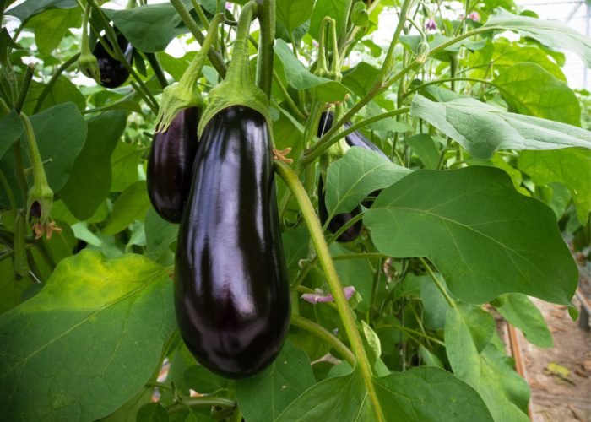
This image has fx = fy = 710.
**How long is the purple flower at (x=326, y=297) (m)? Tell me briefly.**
Best guess, 0.051 metres.

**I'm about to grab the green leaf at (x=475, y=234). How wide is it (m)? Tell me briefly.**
Roughly 0.098 metres.

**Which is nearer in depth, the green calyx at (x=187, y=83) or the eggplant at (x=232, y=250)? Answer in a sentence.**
The eggplant is in front.

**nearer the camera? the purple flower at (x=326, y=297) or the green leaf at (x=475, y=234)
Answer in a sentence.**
The green leaf is nearer the lens.

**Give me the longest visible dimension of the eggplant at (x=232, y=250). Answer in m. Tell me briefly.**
0.185 metres or so.

